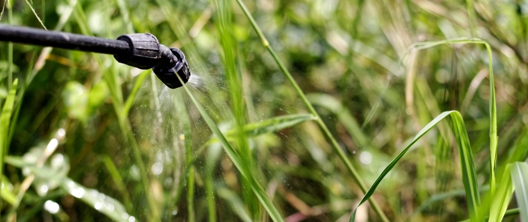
the curved grass blade seen at (492, 95) camera depth: 48.9 centimetres
the black spray nozzle seen at (155, 58) depth value: 41.9 centimetres
distance the curved grass blade seen at (492, 95) to the ribbed plastic cap seen at (140, 50): 24.1 centimetres
the ribbed plastic cap camera depth: 40.3 centimetres
the nozzle tip depth from viewpoint: 44.7 centimetres
